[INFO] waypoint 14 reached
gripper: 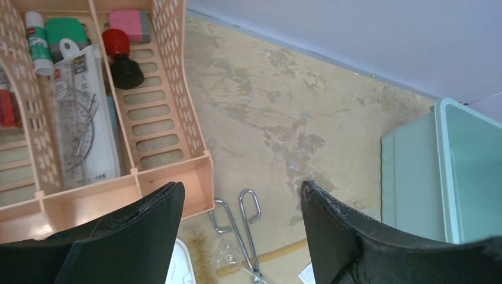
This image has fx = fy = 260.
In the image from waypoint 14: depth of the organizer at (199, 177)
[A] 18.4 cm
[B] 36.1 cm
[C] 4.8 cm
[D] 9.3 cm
B
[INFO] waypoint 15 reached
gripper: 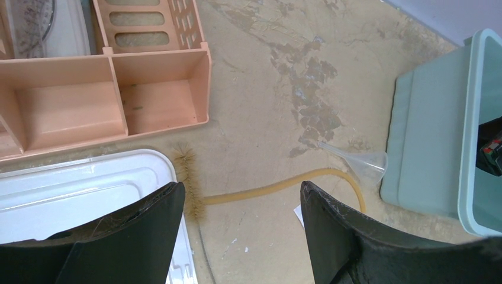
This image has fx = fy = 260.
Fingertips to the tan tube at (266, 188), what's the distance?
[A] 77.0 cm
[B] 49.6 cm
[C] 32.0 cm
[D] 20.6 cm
D
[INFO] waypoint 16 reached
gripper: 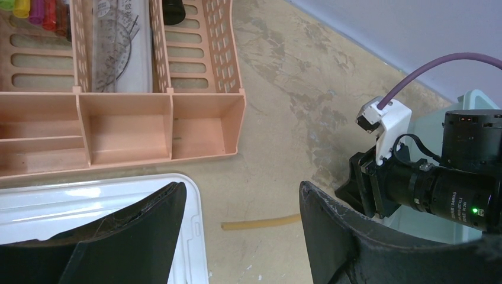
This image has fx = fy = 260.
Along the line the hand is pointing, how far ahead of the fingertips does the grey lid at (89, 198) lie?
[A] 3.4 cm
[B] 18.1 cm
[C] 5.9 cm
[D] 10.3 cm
C
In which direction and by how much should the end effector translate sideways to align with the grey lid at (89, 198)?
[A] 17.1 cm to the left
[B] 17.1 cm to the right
A
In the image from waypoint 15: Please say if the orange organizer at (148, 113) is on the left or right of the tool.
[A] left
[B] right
A
